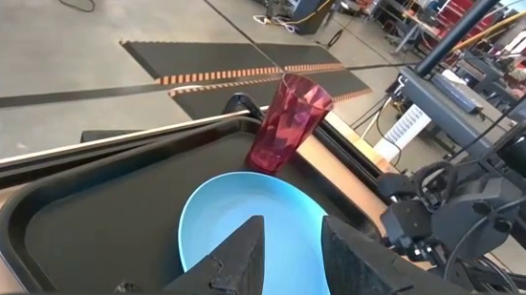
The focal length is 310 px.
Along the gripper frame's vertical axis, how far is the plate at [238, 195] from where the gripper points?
The up/down offset of the plate at [238, 195] from the tool axis, in the end effector's frame, is 5.0 in down.
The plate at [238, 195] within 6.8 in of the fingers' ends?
Nope
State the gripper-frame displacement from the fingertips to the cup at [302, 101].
1.6 in to the right, 0.1 in up and 13.7 in forward, gripper frame.
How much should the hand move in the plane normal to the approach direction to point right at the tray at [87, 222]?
To line the gripper up with the tray at [87, 222] in its own frame, it should move 8.1 in to the left and 4.3 in down.
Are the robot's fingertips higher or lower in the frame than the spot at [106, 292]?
The robot's fingertips are higher in the frame.
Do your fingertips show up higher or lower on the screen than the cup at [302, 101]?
In the image, the fingertips appear lower than the cup at [302, 101].
